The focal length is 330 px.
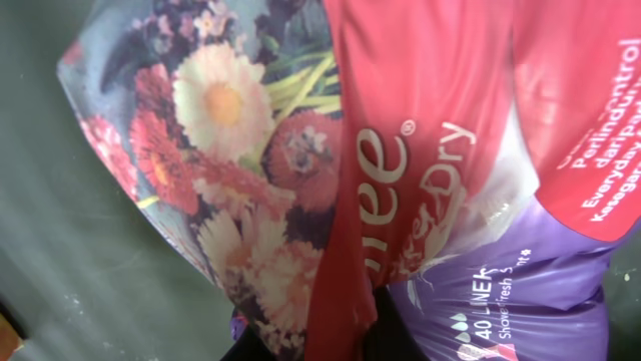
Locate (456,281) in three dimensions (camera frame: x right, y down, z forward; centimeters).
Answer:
(5.2, 3.9, 12.6)

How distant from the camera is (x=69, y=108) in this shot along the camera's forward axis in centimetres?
11.4

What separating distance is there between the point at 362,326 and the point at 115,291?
119 mm

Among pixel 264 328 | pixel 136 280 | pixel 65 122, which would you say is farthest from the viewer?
pixel 136 280

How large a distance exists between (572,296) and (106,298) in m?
0.194

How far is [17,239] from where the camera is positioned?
129 mm

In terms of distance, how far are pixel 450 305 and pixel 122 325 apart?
142 millimetres

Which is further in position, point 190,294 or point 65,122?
point 190,294

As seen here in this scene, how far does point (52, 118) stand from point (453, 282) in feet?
0.527

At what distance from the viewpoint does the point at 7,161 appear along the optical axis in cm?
11.9

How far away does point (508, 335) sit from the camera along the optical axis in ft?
0.434

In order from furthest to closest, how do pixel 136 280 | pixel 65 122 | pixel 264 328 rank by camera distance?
pixel 136 280 → pixel 65 122 → pixel 264 328

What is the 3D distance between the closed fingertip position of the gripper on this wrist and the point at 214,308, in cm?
6.9

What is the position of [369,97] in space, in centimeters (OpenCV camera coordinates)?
(1.6, -2.9, 11.1)

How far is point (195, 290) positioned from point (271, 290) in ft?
0.276

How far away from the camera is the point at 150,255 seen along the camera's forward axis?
0.133m

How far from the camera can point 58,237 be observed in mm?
130

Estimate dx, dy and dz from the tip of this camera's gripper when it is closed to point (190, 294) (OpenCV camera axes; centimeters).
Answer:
(-5.6, 1.5, 4.4)

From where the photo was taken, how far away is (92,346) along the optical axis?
0.146m

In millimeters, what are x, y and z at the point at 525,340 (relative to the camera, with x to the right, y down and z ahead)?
(84, 65, 133)

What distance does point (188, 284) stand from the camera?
13.8 centimetres

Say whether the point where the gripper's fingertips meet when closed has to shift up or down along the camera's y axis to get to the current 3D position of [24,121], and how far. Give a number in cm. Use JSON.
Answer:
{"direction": "up", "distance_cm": 5.5}

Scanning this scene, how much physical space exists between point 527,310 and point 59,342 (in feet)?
0.666

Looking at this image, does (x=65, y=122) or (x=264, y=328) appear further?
(x=65, y=122)

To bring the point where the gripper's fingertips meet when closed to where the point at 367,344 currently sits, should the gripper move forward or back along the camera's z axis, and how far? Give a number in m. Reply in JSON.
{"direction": "back", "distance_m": 0.026}

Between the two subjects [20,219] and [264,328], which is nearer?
[264,328]

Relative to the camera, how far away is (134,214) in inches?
5.03
